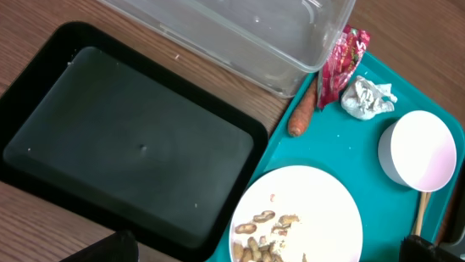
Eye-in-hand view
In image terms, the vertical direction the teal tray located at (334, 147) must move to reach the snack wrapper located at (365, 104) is up.
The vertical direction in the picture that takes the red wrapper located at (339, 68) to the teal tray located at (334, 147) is down.
